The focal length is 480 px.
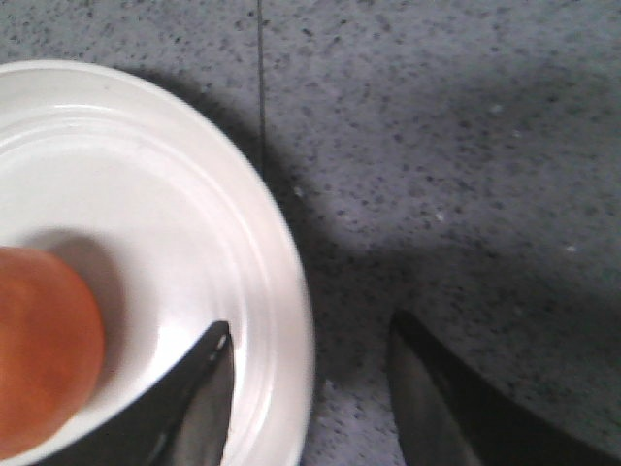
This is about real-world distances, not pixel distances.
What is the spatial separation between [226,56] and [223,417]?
0.474 feet

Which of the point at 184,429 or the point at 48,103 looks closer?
the point at 184,429

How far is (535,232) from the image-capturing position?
6.80 inches

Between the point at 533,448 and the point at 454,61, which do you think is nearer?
the point at 533,448

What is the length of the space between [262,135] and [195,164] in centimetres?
2.9

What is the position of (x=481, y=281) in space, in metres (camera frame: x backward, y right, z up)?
(-0.174, 0.063, -0.022)

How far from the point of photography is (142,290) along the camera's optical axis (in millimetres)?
192

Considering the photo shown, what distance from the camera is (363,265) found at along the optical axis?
181 millimetres

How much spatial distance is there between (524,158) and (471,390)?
0.121m

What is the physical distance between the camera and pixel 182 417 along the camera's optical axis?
0.242 feet

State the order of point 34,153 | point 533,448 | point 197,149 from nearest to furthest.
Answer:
point 533,448, point 197,149, point 34,153

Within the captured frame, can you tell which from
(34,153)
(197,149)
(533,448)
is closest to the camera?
(533,448)

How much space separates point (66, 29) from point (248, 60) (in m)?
0.082

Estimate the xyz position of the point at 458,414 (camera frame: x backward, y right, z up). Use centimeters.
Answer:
(-7.2, 2.3, -2.9)

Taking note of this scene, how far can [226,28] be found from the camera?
0.196 metres

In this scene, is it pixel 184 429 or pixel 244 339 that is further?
pixel 244 339

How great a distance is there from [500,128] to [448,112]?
1.9cm

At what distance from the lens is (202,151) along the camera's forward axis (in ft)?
0.578

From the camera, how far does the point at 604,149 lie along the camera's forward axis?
0.172 m

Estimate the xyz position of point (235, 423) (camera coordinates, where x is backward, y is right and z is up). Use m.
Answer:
(-0.180, -0.027, -0.075)

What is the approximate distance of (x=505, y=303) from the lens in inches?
6.79

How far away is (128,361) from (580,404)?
167 mm

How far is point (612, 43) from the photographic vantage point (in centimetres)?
17.4
